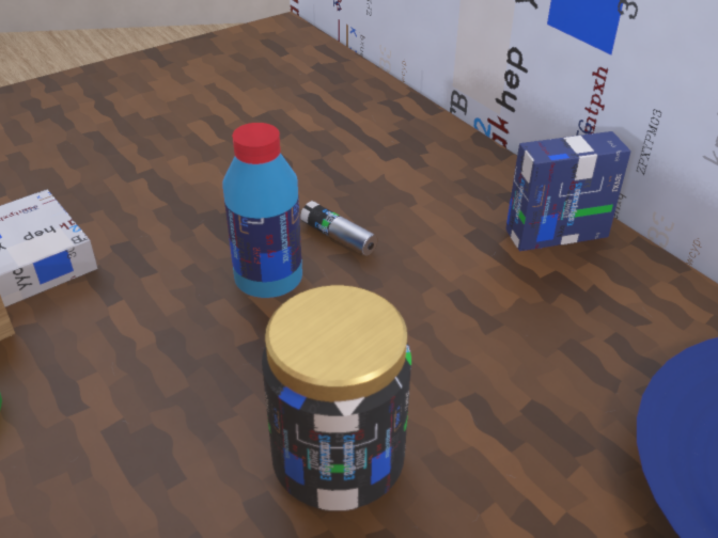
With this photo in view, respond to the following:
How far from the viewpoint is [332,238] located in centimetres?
62.2

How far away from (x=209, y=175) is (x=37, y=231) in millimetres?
159

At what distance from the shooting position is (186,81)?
82.3 centimetres

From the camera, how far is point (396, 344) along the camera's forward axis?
0.393m

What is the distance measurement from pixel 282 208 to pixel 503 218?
0.676ft

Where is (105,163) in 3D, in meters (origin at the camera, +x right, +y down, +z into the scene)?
(-0.222, -0.092, 0.706)

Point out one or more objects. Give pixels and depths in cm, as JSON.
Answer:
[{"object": "battery", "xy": [339, 228], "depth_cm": 61.2}, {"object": "box", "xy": [565, 189], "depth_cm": 58.7}, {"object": "bottle", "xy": [262, 214], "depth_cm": 52.7}]

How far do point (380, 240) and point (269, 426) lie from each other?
0.766 ft

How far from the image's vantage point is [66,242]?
0.576m

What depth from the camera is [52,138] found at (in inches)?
29.04

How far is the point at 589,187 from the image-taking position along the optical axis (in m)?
0.591

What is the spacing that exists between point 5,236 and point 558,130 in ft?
1.457

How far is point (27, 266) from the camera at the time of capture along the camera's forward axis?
559 millimetres

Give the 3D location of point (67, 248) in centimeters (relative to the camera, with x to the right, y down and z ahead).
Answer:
(-20.7, -1.5, 57.2)

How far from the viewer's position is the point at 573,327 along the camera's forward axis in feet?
1.818
